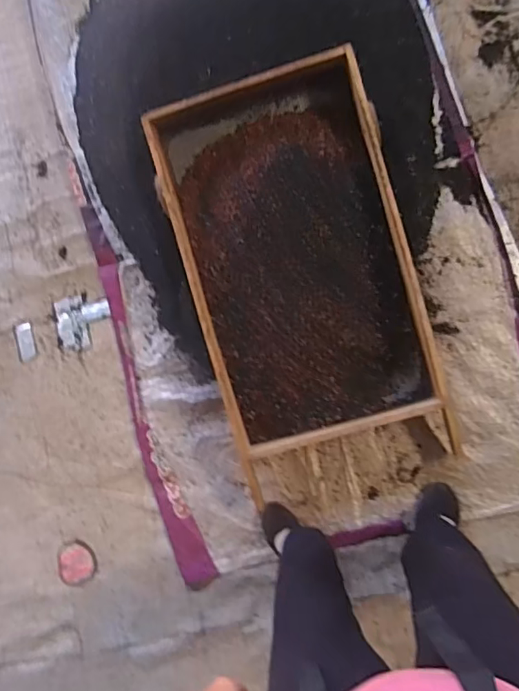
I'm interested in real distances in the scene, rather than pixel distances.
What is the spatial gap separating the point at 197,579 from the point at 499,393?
0.864 m

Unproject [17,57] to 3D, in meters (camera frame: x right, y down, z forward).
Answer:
(-0.697, -0.830, 1.481)

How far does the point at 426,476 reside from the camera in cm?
122.2

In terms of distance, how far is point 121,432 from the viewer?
1.355 meters

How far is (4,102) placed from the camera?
1.492m

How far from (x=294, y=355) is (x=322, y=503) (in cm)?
37.1

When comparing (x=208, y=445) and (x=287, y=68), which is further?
(x=208, y=445)

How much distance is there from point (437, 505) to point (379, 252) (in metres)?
0.610

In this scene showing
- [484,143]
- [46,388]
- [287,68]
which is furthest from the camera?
[46,388]

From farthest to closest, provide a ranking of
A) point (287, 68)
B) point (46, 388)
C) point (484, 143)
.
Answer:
point (46, 388), point (484, 143), point (287, 68)

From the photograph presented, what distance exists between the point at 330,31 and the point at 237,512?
1196mm

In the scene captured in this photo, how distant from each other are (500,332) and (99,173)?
1135mm

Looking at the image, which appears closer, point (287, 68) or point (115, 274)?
point (287, 68)

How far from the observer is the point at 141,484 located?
1332 millimetres

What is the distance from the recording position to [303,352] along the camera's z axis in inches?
48.45

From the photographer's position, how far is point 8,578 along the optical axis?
1364 mm

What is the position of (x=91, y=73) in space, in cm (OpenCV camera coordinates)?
(-47.1, -76.5, 144.5)

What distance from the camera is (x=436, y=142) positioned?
1.295 m

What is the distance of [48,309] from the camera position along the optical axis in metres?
1.427

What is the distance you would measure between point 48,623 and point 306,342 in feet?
3.223

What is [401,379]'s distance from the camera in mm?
1245

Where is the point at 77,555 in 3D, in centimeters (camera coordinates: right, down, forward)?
(-47.6, 55.2, 135.0)
